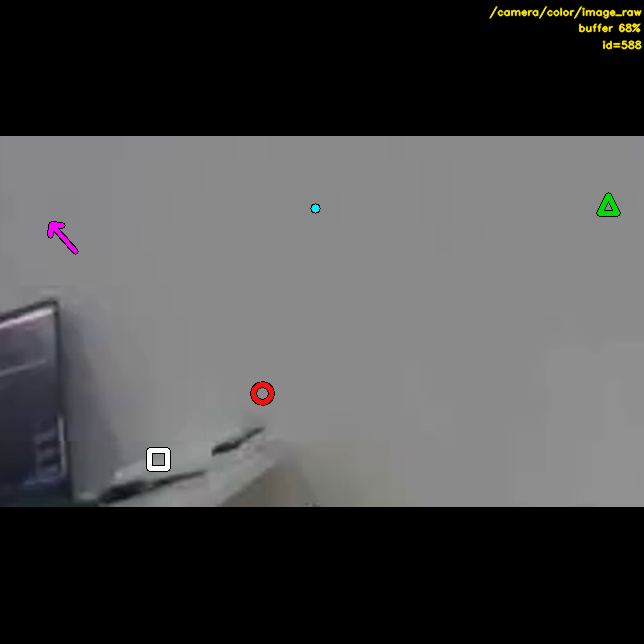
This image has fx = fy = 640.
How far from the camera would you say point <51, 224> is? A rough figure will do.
894 millimetres
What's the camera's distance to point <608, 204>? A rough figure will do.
669 millimetres
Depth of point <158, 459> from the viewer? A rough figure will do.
783 millimetres
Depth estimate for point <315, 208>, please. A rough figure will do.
779 millimetres
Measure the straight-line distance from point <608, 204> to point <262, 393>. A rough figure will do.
456 millimetres
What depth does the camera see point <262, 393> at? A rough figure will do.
797 millimetres
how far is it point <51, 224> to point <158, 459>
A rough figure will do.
341 millimetres
